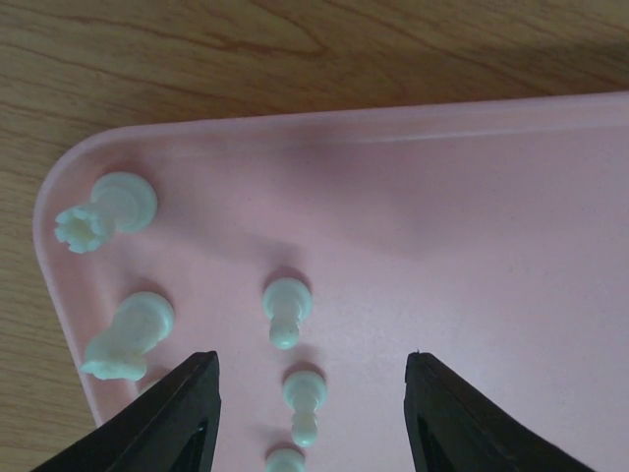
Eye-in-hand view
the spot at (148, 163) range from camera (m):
0.11
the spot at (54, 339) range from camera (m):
0.13
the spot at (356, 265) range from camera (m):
0.12
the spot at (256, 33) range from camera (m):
0.10
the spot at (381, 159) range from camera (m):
0.11
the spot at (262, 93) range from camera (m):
0.11
